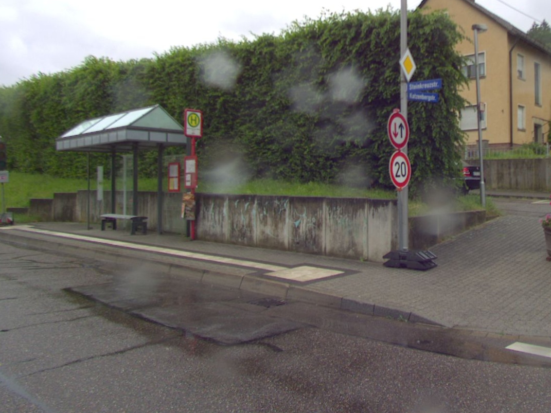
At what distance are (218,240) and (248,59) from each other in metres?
5.10

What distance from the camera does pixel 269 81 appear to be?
1343 centimetres

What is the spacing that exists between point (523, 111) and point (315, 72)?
19290 mm

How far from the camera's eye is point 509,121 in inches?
981

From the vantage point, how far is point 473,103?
33.6 ft

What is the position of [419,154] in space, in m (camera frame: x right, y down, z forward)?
(2.90, -1.01, 10.02)

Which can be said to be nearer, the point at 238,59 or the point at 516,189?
the point at 238,59

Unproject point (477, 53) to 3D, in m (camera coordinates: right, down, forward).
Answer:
(4.51, -3.33, 10.80)

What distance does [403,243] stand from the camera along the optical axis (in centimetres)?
808

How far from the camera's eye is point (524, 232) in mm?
9269

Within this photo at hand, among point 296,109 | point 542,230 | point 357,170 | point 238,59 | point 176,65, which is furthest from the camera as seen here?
point 176,65

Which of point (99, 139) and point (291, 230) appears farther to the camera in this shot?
point (99, 139)

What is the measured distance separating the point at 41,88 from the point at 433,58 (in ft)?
60.5

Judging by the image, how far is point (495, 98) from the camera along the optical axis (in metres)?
25.3

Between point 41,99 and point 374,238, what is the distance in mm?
19443

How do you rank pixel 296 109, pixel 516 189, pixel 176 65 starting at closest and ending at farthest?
pixel 296 109, pixel 176 65, pixel 516 189

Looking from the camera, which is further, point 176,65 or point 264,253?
point 176,65

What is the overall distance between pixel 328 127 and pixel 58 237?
765 centimetres

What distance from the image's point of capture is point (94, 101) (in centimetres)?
2014

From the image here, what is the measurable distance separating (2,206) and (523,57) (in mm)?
25064

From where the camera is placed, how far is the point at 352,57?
10.8m

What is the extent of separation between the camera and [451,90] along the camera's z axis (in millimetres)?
9835

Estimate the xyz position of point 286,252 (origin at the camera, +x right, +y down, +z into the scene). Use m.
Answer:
(0.24, 0.87, 10.23)
